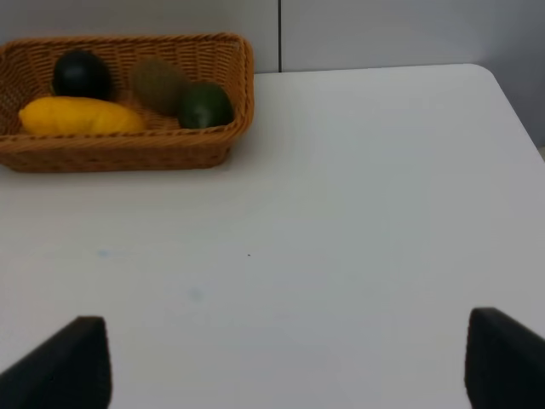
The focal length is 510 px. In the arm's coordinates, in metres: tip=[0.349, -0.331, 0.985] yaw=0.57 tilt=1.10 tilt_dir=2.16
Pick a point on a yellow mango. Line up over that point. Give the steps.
Yellow mango: pixel (49, 115)
Going straight down, the gripper lands: below the picture
Error right in the picture: about -0.220 m
Error up in the picture: about 0.330 m
Picture right, in the arm's axes = (cos(yaw), sin(yaw)) = (cos(0.57), sin(0.57)) = (0.842, 0.540)
Picture up, in the arm's axes = (-sin(yaw), cos(yaw)) = (-0.540, 0.842)
Move = error right * picture right + error up * picture up = -0.220 * (0.842, 0.540) + 0.330 * (-0.540, 0.842) = (-0.363, 0.159) m
New position = tip + move = (0.349, -0.331) + (-0.363, 0.159) = (-0.014, -0.172) m
Distance to move = sqrt((-0.363)^2 + 0.159^2) = 0.396 m
Lined up before moving (within 0.02 m)? 0.396 >= 0.02, so no
